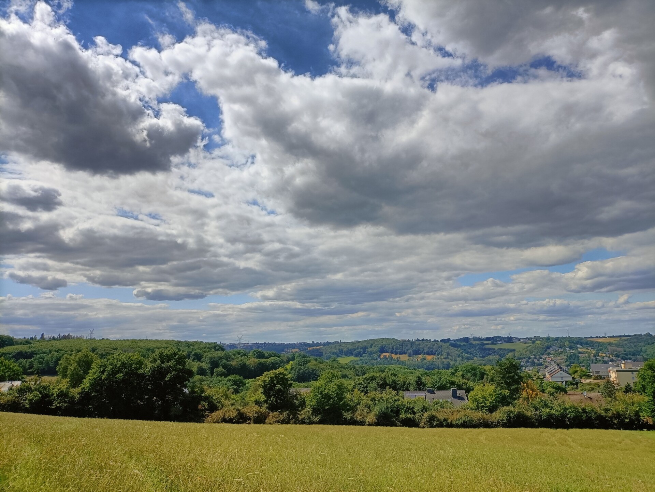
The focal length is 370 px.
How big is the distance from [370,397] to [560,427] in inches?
1032

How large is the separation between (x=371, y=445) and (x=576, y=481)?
1098cm

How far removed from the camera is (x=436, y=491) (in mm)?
9906

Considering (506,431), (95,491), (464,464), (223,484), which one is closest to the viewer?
(95,491)

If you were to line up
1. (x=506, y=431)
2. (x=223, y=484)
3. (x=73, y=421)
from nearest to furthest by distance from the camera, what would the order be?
(x=223, y=484)
(x=73, y=421)
(x=506, y=431)

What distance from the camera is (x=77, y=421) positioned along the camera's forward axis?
23.4m

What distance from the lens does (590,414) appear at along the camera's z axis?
5003 centimetres

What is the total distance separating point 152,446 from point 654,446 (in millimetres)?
47198

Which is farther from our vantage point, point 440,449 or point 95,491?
point 440,449

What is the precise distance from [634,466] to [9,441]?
3323 cm

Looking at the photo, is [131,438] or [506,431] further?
[506,431]

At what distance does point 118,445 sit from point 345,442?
54.4ft

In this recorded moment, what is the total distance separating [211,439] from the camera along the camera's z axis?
1814 centimetres

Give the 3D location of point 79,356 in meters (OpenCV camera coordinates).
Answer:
(-51.30, 22.91, 75.81)

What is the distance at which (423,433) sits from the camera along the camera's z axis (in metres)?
37.0

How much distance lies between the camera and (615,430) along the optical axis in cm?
4762

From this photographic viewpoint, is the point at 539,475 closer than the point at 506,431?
Yes

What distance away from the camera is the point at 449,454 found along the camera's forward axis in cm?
2136

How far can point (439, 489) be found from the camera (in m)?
10.2

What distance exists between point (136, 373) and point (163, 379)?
11.8 feet

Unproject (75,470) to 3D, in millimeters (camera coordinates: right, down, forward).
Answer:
(-5067, 4511, 7367)

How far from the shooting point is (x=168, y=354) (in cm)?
4891

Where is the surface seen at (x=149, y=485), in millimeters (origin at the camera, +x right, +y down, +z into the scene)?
(-3557, 4775, 7309)
